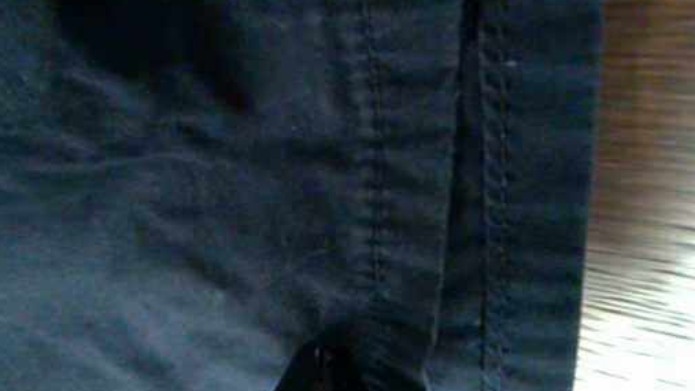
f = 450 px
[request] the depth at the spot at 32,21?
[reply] 8.7 cm
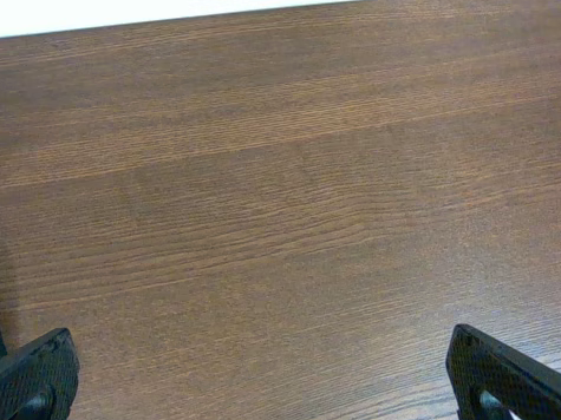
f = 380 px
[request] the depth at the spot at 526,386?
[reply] 6.9 cm
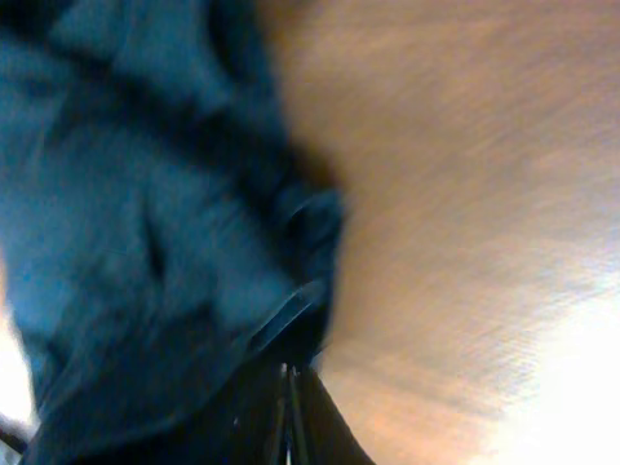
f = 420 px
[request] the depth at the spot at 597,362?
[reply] 17.4 cm
